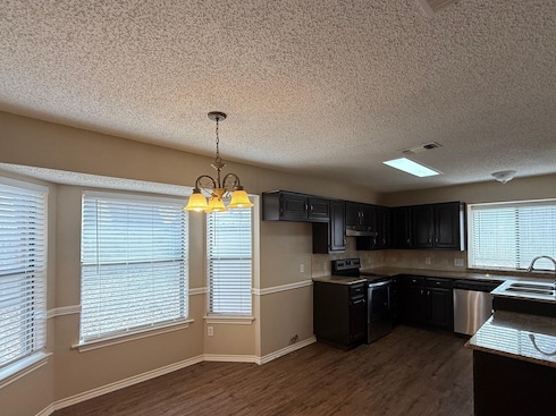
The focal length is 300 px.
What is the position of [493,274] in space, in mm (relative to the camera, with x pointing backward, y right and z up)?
(-4812, 3650, -1147)

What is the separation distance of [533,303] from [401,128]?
7.01ft

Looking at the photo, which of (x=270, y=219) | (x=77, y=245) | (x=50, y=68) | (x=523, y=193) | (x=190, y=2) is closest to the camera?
(x=190, y=2)

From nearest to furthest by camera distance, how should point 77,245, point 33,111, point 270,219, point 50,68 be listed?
point 50,68 → point 33,111 → point 77,245 → point 270,219

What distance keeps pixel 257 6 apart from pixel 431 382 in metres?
3.73

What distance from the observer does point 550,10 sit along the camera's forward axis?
1271mm

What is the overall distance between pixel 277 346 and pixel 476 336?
100 inches

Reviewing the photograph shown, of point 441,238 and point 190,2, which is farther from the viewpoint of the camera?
point 441,238

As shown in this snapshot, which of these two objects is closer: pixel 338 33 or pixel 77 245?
pixel 338 33

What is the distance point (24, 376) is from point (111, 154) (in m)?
2.07

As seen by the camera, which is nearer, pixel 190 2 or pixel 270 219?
pixel 190 2

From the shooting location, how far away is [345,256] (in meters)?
5.33

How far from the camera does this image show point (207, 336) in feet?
12.8

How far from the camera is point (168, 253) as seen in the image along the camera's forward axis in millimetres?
3774

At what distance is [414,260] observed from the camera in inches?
233

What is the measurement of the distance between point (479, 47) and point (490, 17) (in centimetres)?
22

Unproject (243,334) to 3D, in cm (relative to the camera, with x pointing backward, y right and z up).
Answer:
(-384, -45, -170)

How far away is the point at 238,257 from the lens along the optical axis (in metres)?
4.01

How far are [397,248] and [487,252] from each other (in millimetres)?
1558

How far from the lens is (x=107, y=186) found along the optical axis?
10.6 feet

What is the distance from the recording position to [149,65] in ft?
5.73

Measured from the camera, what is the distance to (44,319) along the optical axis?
2830 mm

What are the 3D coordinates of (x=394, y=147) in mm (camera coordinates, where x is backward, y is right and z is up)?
(-3179, 1244, 623)
